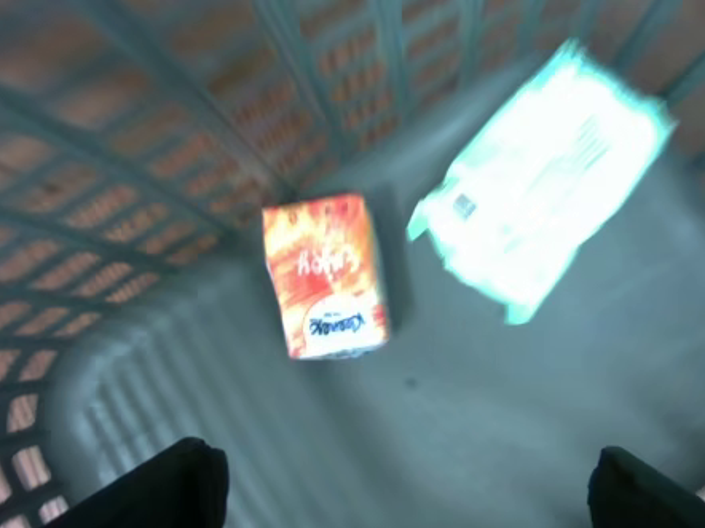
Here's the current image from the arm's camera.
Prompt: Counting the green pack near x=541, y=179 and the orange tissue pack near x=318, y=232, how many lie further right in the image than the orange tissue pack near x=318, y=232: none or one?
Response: One.

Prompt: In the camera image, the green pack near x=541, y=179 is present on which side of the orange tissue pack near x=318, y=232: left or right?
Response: Right.

